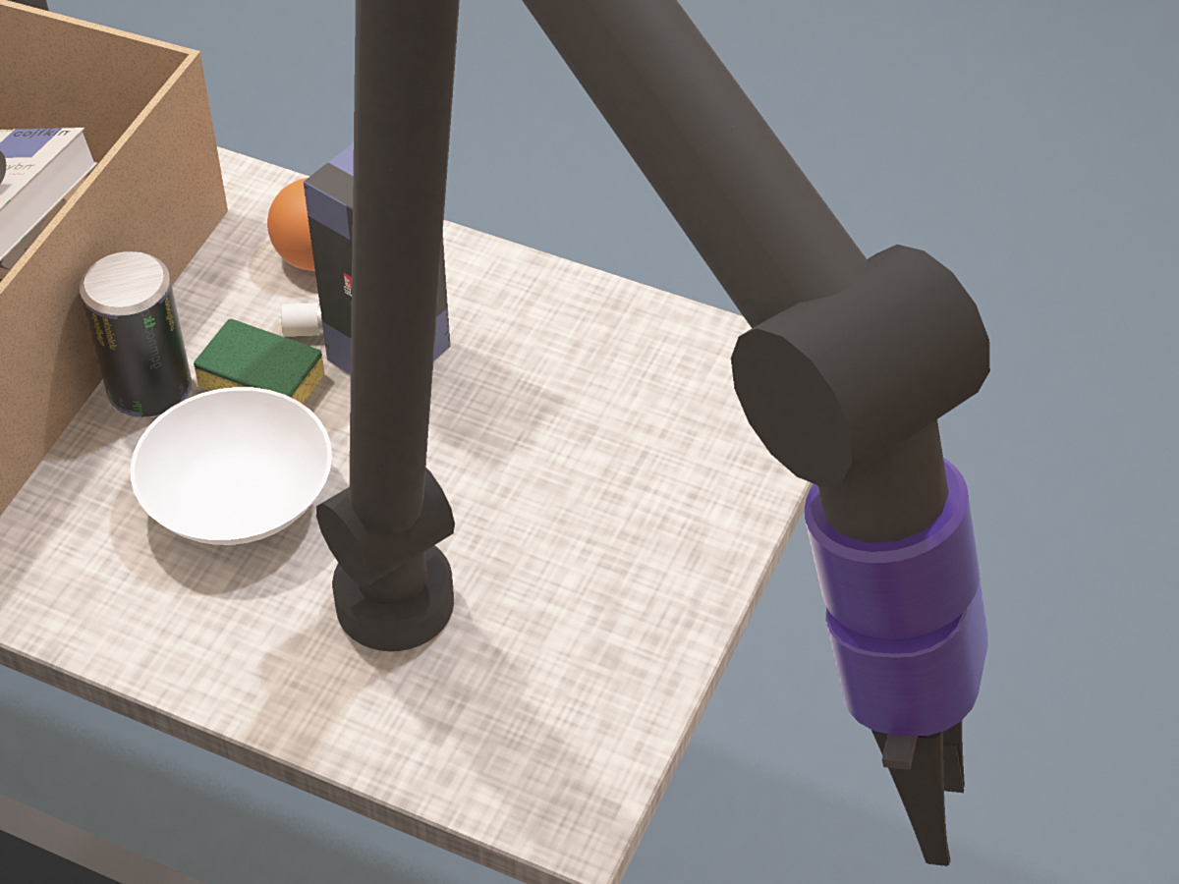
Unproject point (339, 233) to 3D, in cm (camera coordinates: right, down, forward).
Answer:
(-18.3, -15.2, 145.9)

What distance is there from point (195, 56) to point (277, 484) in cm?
35.0

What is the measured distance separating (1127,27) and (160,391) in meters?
1.994

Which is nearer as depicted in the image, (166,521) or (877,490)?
(877,490)

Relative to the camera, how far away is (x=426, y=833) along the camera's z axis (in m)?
1.332

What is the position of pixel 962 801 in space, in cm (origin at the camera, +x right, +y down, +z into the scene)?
(40.4, 38.9, 216.5)

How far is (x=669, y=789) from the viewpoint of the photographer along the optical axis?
2172 millimetres

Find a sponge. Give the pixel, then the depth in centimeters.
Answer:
(258,361), 155.1 centimeters

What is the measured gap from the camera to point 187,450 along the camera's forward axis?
1.508 meters

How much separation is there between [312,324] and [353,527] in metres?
0.318

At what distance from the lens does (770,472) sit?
1.518 metres

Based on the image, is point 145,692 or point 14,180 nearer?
point 145,692

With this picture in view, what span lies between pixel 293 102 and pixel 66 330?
147.9 centimetres

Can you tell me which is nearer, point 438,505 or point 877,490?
point 877,490

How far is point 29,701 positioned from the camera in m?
2.240

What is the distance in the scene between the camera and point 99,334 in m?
1.482

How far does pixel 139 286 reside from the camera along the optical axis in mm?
1472

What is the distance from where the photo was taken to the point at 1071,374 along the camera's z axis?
2576 mm
